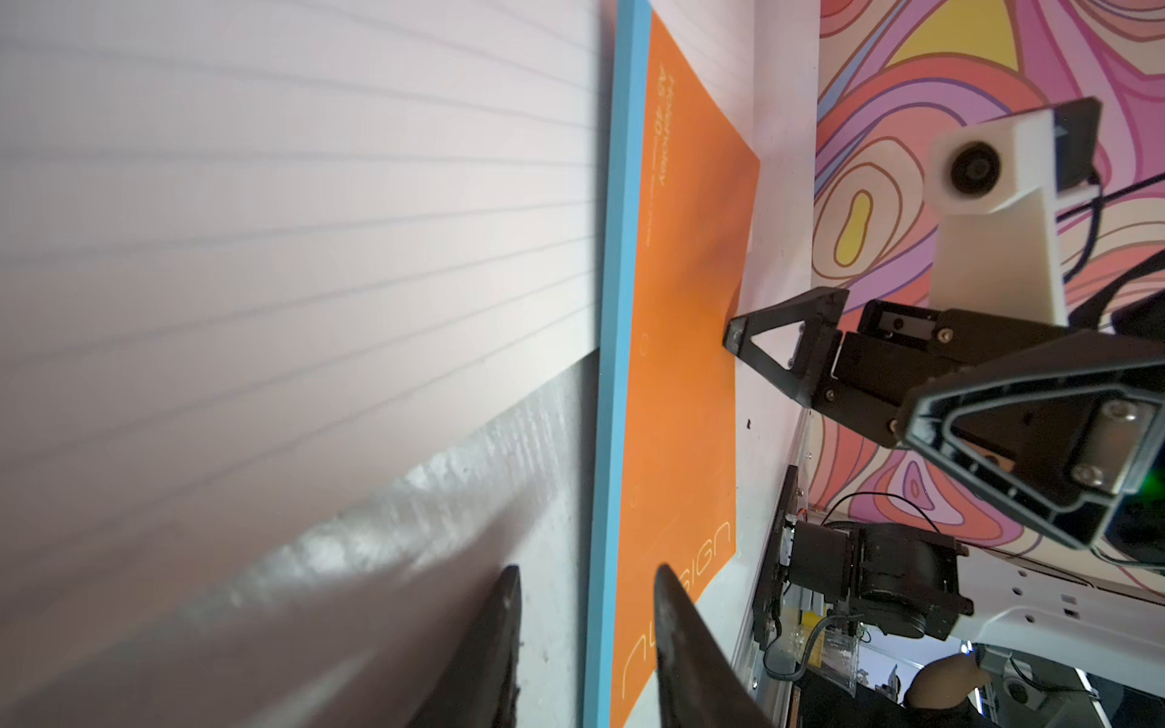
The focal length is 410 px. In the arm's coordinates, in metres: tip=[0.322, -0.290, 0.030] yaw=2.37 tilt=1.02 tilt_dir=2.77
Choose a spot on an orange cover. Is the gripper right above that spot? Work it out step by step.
Orange cover: at (701, 168)
Where the gripper would land: (537, 566)
Error right in the picture ≈ 0.088 m
Error up in the picture ≈ 0.110 m
Picture right, in the arm's axes = (cos(yaw), sin(yaw)) = (cos(2.37), sin(2.37)) = (-0.717, 0.697)
Picture up, in the arm's axes = (-sin(yaw), cos(yaw)) = (-0.697, -0.717)
Move = error right × picture right + error up × picture up = 0.088 × (-0.717, 0.697) + 0.110 × (-0.697, -0.717) = (-0.140, -0.018) m
Target = tip + move = (0.322, -0.290) + (-0.140, -0.018) = (0.182, -0.308) m
Length of the move = √((-0.140)² + (-0.018)²) = 0.141 m
Lined up (within 0.02 m)? 0.141 ≥ 0.02, so no
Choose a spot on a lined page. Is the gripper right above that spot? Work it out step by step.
Lined page: at (301, 188)
Where the gripper would land: (537, 566)
Error right in the picture ≈ -0.048 m
Error up in the picture ≈ 0.076 m
Picture right, in the arm's axes = (cos(yaw), sin(yaw)) = (cos(2.37), sin(2.37)) = (-0.717, 0.697)
Picture up, in the arm's axes = (-sin(yaw), cos(yaw)) = (-0.697, -0.717)
Move = error right × picture right + error up × picture up = -0.048 × (-0.717, 0.697) + 0.076 × (-0.697, -0.717) = (-0.019, -0.088) m
Target = tip + move = (0.322, -0.290) + (-0.019, -0.088) = (0.303, -0.378) m
Length of the move = √((-0.019)² + (-0.088)²) = 0.090 m
Lined up (within 0.02 m)? 0.090 ≥ 0.02, so no
